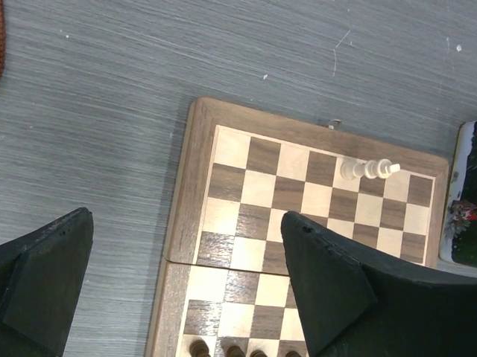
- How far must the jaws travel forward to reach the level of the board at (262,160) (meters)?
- 0.118 meters
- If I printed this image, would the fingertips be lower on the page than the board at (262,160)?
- yes
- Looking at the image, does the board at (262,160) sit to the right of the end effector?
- yes
